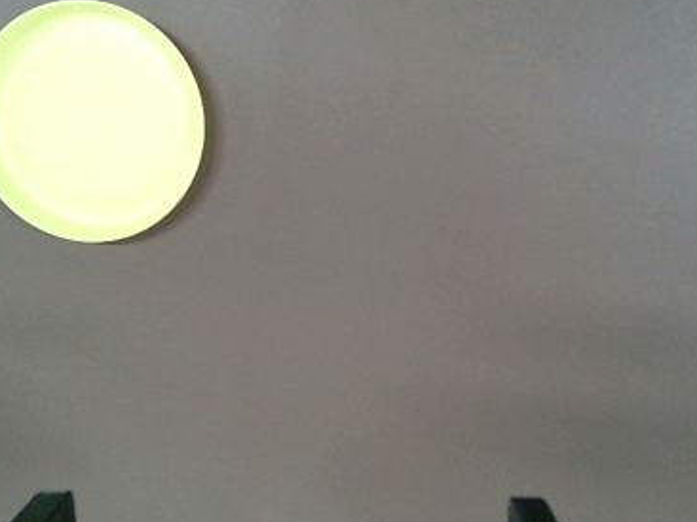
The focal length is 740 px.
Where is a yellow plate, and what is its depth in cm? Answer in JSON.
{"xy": [84, 97], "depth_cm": 57.6}
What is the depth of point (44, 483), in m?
0.64
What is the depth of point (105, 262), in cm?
60.2
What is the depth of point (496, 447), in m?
0.62
